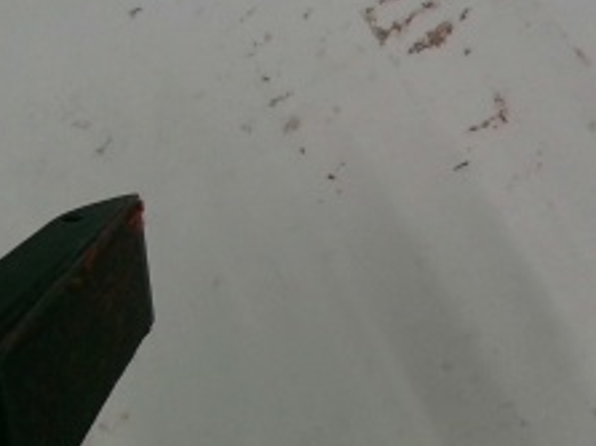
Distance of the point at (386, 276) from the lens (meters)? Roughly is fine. 0.21 meters
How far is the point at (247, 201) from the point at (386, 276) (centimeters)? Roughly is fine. 6 centimeters
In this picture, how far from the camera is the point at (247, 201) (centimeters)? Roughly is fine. 23 centimeters
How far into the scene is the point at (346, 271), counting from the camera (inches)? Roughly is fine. 9 inches
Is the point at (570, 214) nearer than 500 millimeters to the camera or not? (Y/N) Y
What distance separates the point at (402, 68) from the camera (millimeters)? 223 millimeters
